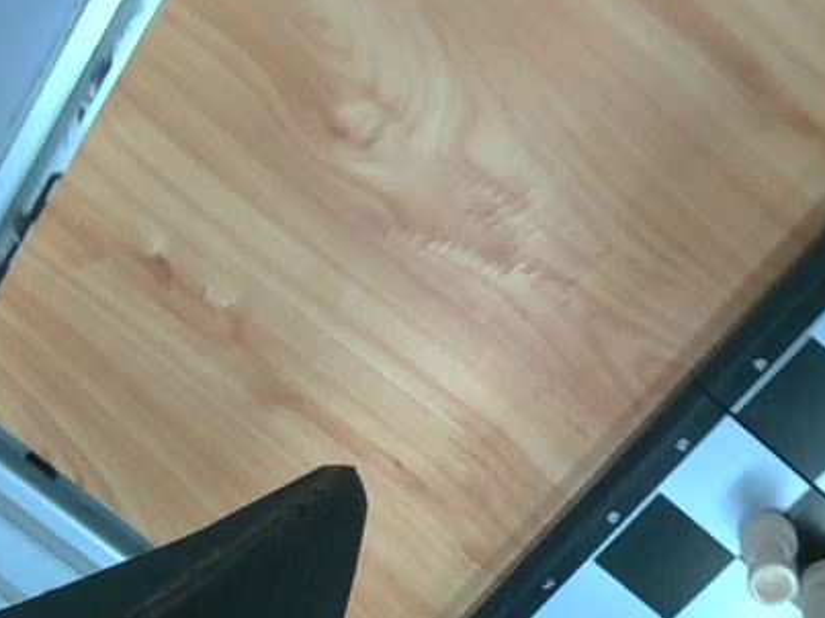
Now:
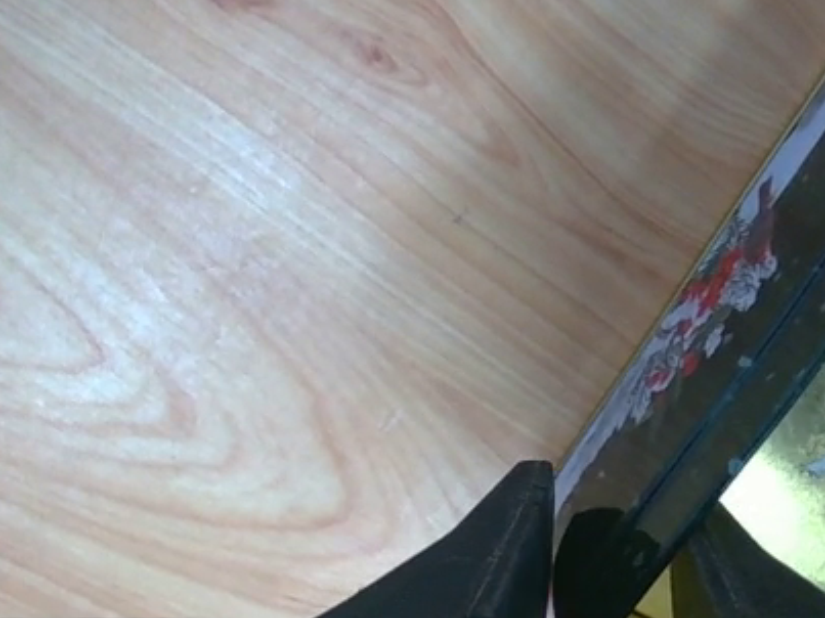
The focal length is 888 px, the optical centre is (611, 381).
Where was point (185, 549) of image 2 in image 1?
out of view
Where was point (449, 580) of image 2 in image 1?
on the gripper
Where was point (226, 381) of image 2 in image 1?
out of view
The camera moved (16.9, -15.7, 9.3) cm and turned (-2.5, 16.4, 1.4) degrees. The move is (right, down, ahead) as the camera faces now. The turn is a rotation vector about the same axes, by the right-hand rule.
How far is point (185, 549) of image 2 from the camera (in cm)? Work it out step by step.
Same point in image 1: out of view, so can't triangulate
Depth ≈ 16.2 cm
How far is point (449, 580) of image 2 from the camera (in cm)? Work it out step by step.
Same point in image 1: it moves with the camera, so can't triangulate
Depth ≈ 9.3 cm
